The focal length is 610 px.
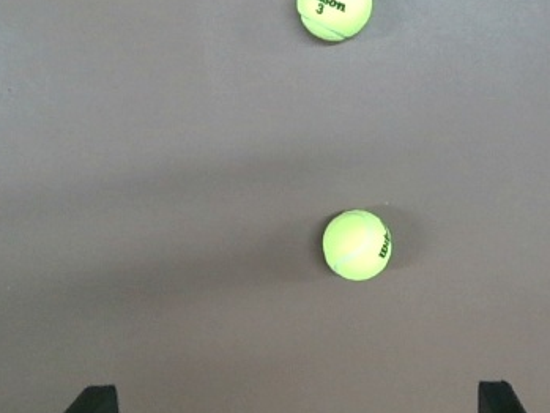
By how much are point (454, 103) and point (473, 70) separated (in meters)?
0.04

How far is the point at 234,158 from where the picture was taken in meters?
0.63

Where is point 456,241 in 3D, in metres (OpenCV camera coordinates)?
(0.188, 0.037, 0.621)

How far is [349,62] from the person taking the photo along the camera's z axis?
0.59 meters

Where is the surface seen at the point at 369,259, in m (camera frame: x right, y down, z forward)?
(0.090, 0.050, 0.576)

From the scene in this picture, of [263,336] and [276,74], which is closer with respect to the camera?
[276,74]

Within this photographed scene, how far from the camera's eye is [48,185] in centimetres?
65.7

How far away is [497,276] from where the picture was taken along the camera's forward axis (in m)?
0.62

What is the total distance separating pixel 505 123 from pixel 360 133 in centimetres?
14.6

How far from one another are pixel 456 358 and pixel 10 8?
0.58 metres

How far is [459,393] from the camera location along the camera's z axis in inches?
25.96

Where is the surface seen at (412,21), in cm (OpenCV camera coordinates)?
(13.4, -18.1, 57.5)

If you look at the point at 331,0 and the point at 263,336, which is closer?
the point at 331,0

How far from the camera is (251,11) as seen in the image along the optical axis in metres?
0.59

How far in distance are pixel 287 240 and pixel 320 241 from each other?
34 millimetres

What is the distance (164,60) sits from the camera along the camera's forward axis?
24.13 inches

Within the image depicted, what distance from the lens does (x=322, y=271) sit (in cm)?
64.5

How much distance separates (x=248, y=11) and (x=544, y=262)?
396 mm

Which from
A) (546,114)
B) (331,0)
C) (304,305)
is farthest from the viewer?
(304,305)

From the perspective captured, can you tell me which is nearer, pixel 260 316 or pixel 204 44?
pixel 204 44

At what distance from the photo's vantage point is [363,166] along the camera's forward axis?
61.4 centimetres

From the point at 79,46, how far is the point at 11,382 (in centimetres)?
37.7

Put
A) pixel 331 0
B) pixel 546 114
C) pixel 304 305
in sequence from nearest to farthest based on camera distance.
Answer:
pixel 331 0, pixel 546 114, pixel 304 305
